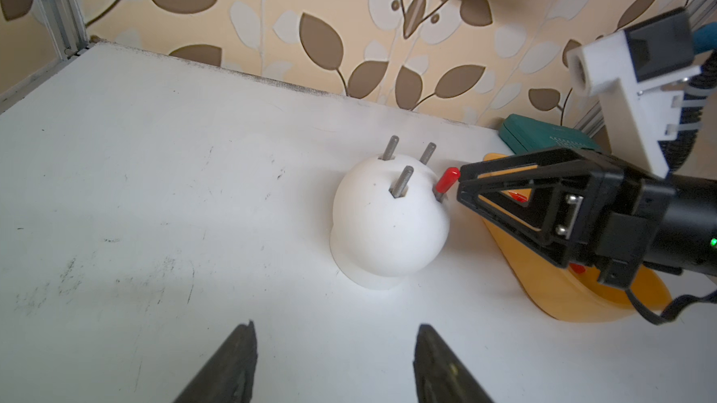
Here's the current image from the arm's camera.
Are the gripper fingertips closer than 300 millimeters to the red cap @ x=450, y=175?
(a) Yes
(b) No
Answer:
a
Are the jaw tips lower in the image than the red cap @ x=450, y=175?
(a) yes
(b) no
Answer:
a
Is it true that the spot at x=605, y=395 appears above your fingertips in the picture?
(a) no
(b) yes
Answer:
a
